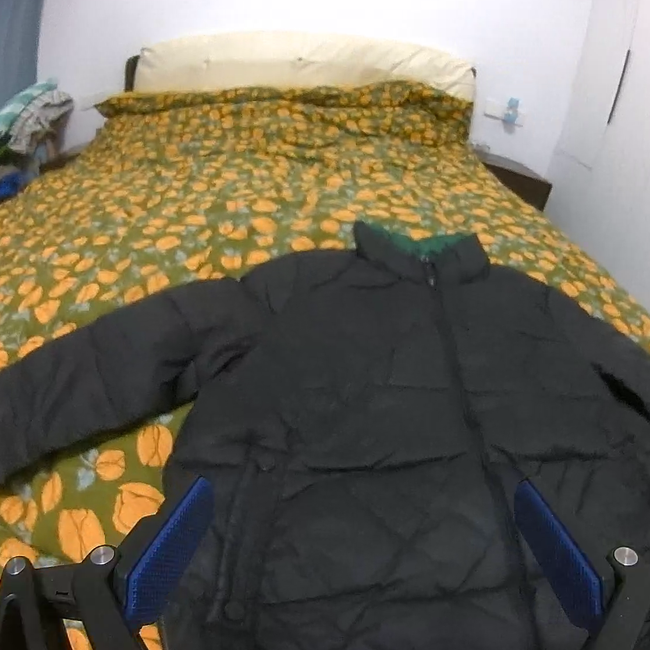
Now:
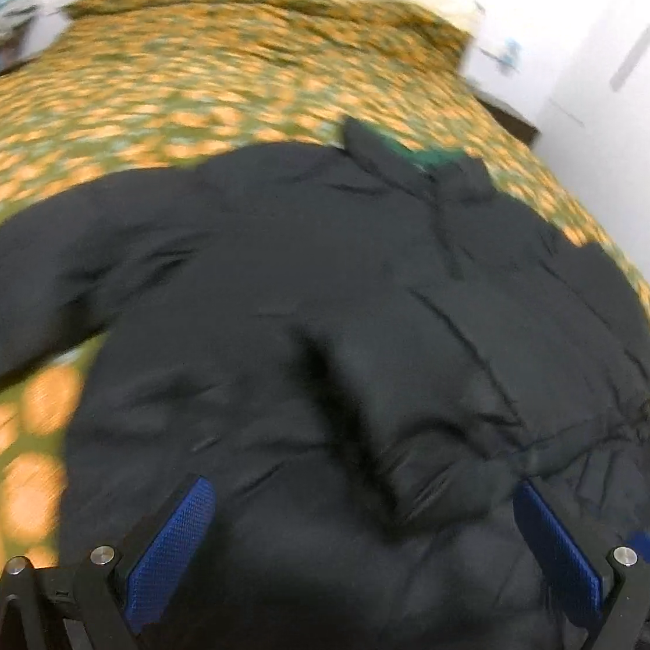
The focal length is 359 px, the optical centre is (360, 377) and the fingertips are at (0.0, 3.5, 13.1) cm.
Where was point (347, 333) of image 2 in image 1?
[368, 399]
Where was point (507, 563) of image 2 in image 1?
[486, 546]
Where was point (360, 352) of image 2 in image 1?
[378, 411]
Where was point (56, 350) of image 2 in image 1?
[157, 413]
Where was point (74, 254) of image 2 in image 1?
[166, 348]
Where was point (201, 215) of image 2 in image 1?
[256, 318]
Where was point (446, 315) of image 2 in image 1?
[446, 380]
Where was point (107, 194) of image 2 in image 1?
[182, 303]
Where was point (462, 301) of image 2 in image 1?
[461, 367]
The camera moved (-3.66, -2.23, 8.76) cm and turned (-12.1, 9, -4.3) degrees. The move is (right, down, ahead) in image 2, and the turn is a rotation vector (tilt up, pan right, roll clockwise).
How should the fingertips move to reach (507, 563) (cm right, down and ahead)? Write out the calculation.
Match in image 1: (486, 546)
Lens distortion: large, but it has little effect on this depth
Without the rotation = (486, 546) rotated by (12.1, -9, 4.3) degrees = (410, 462)
Disparity in y = 462 - 563 = -101 px
Pixels from centre = 462 - 377 = 85 px
Depth = (focal length · move down - pixels from centre · move ahead) / disparity = (359 · (-2.23) - 85 · 8.76) / (-101) = (-800.57 - 744.6) / (-101) = -1545.17 / (-101) = 15.3 cm
Right of the camera ≈ 7.4 cm
Down from the camera ≈ 9.4 cm
Offset = (right, down, depth) - fingertips = (7.4, 9.4, 15.3) - (0.0, 3.5, 13.1) = (7.4, 5.9, 2.2) cm
If I closed now, would that point be between the fingertips? no
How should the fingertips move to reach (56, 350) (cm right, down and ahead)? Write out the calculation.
Match in image 1: (157, 413)
Lens distortion: too large to triangulate
Depth by eye ≈ 15.8 cm
Right of the camera ≈ -18.4 cm
Down from the camera ≈ -1.7 cm
Offset = (right, down, depth) - fingertips = (-18.4, -1.7, 15.8) - (0.0, 3.5, 13.1) = (-18.4, -5.2, 2.7) cm
If I closed now, would that point be between the fingertips? no
